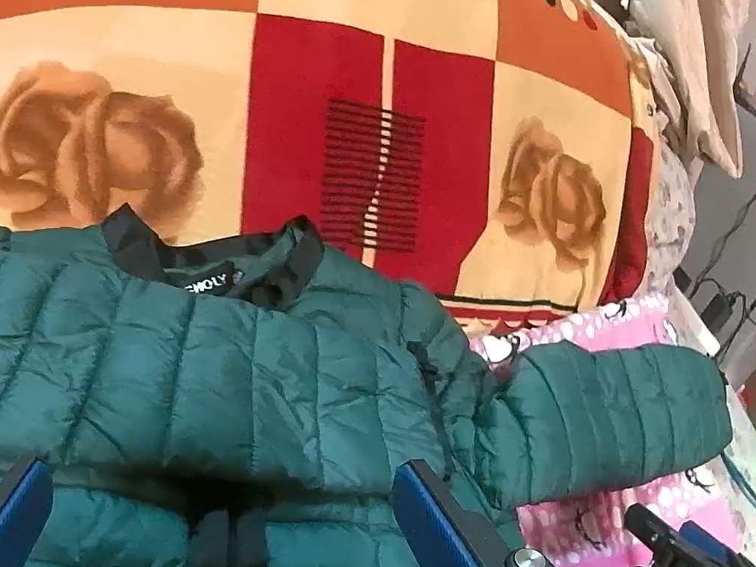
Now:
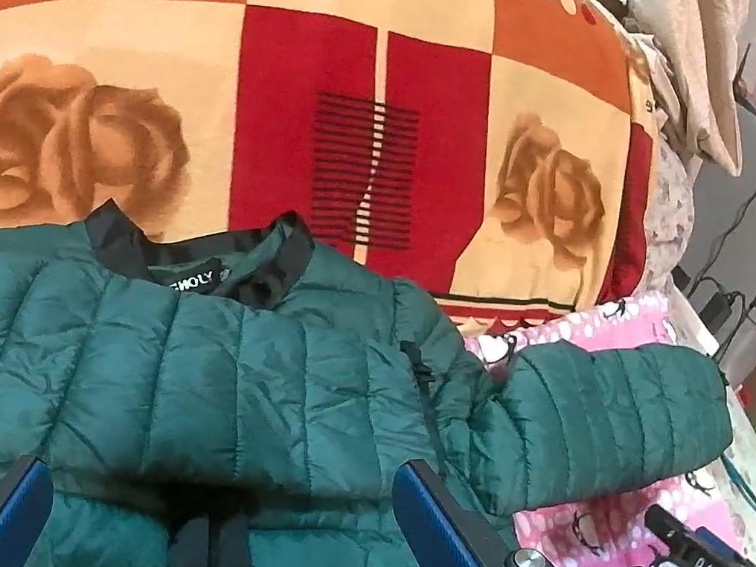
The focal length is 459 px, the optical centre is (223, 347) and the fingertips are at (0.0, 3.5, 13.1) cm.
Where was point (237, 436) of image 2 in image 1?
[253, 432]
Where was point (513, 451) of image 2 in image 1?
[517, 448]
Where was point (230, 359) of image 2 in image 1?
[245, 359]
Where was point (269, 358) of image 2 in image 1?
[283, 357]
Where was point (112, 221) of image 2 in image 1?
[128, 225]
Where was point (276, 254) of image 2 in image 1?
[288, 258]
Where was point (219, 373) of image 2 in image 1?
[236, 371]
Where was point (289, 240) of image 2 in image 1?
[300, 244]
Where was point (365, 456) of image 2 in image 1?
[376, 452]
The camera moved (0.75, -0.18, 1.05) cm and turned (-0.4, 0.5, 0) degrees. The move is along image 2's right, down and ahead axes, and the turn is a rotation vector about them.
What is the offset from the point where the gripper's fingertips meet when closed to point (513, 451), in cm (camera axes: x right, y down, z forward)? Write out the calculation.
In image 1: (517, 448)
Lens distortion: too large to triangulate
Estimated depth ≈ 27.7 cm
Right of the camera ≈ 21.0 cm
Down from the camera ≈ 7.5 cm
From the fingertips = (right, down, depth) - fingertips = (21.0, 7.5, 27.7) - (0.0, 3.5, 13.1) = (21.0, 4.0, 14.6) cm
Between the fingers? no
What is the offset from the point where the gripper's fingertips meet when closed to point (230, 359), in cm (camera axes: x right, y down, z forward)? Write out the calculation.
In image 1: (245, 359)
Lens distortion: small
Corrected for the turn = (245, 359) rotated by (0.4, -0.5, 0) degrees = (241, 356)
Parallax in x = 241 - 230 = 11 px
Pixels from centre = 241 - 223 = 18 px
Depth = (focal length * move right - pixels from centre * move ahead) / parallax = (459 * 0.75 - 18 * 1.05) / 11 = (344.25 - 18.9) / 11 = 325.35 / 11 = 29.6 cm
Right of the camera = (x - centre x) * depth / focal length = (230 - 223) * 29.6 / 459 = 0.5 cm
Down from the camera = (y - centre y) * depth / focal length = (359 - 347) * 29.6 / 459 = 0.8 cm
From the fingertips = (right, down, depth) - fingertips = (0.5, 0.8, 29.6) - (0.0, 3.5, 13.1) = (0.5, -2.7, 16.5) cm
Between the fingers? no
